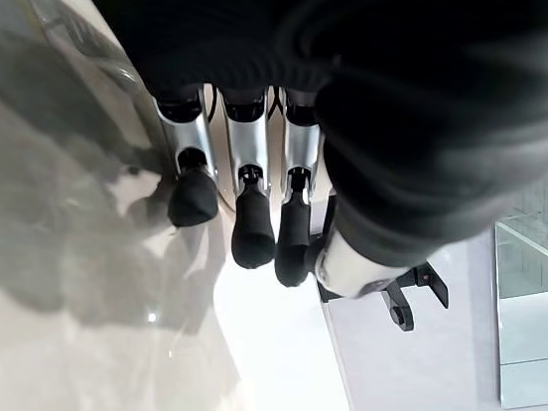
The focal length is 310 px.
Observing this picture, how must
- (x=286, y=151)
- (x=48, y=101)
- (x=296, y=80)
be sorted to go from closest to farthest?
1. (x=296, y=80)
2. (x=48, y=101)
3. (x=286, y=151)

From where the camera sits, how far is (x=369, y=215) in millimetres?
70

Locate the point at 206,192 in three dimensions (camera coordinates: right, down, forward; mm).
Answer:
(-27, -5, 124)

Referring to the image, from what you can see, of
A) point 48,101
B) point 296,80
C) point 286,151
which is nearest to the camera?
point 296,80

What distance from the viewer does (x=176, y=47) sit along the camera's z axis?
0.07m

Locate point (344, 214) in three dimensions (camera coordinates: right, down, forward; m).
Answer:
(0.019, 0.003, 0.082)

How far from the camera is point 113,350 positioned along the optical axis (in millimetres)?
101

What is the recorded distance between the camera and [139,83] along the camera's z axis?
0.14m

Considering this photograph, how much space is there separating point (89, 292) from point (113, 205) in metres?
0.03

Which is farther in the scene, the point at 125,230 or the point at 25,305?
the point at 125,230

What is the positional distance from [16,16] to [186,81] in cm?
5.9

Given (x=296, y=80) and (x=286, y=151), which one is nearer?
(x=296, y=80)

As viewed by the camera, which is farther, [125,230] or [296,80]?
[125,230]

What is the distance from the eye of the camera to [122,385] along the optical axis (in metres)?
0.10

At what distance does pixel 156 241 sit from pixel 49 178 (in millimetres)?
44

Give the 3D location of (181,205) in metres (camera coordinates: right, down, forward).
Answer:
(-0.035, 0.000, 0.119)

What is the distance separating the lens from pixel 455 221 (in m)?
0.06

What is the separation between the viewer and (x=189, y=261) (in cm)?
14.6

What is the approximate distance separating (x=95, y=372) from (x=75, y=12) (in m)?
0.12

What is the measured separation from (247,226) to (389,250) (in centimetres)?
6.4

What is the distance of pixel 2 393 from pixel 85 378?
0.068 ft

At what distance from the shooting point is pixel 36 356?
84mm

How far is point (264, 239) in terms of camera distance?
13.0 cm
